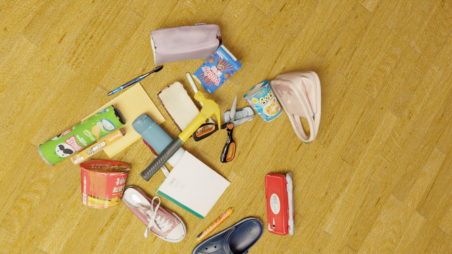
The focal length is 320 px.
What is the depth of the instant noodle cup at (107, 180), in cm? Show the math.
Edges: (79, 167), (130, 167)
True size across the view: about 14.4 cm
Size in pixels = 130 - 79 = 51 px
Depth = focal length * true size / size in pixels = 320 * 14.4 / 51 = 90.4 cm
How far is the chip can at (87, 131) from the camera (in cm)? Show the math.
Edges: (42, 157), (121, 113)
True size across the view: about 26.2 cm
Size in pixels = sqrt((121 - 42)^2 + (157 - 113)^2) = 90 px
Depth = focal length * true size / size in pixels = 320 * 26.2 / 90 = 93.2 cm
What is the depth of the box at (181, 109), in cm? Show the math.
Edges: (166, 86), (190, 123)
True size across the view: about 13.4 cm
Size in pixels = sqrt((190 - 166)^2 + (123 - 86)^2) = 44 px
Depth = focal length * true size / size in pixels = 320 * 13.4 / 44 = 97.5 cm
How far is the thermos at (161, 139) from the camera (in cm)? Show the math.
Edges: (137, 118), (179, 160)
True size across the view: about 18.2 cm
Size in pixels = sqrt((179 - 137)^2 + (160 - 118)^2) = 59 px
Depth = focal length * true size / size in pixels = 320 * 18.2 / 59 = 98.7 cm
